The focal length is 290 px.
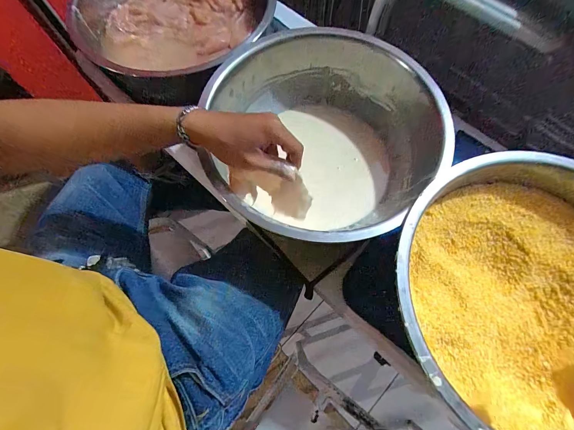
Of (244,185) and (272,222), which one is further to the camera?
(244,185)

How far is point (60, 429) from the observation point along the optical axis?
0.19 metres

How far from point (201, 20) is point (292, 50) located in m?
0.25

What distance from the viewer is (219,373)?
1.214 ft

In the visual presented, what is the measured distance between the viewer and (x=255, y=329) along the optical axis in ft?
1.38

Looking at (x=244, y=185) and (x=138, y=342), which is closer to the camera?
(x=138, y=342)

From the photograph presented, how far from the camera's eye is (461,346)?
354 mm

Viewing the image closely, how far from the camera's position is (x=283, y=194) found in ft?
1.35

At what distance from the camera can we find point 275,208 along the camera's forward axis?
437mm

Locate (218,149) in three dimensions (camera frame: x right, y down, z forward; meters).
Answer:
(-0.082, -0.078, 0.343)

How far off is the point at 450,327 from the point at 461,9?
1.958ft

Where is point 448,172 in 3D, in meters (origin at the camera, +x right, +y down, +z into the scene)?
(0.213, -0.055, 0.377)

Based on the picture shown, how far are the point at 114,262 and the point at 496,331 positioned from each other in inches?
21.74

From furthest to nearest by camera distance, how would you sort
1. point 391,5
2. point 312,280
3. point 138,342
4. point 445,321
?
point 391,5 > point 312,280 > point 445,321 > point 138,342

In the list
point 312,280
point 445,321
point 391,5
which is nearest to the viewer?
point 445,321

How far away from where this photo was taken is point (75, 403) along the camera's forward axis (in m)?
0.21

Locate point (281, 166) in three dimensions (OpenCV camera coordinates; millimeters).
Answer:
(-6, -61, 357)

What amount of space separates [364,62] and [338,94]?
0.281 ft

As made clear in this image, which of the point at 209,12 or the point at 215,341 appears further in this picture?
the point at 209,12

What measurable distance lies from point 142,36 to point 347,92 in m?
0.42

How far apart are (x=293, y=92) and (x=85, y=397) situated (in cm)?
54.7

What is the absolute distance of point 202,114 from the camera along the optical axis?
1.092 ft

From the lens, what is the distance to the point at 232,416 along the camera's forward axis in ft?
1.30
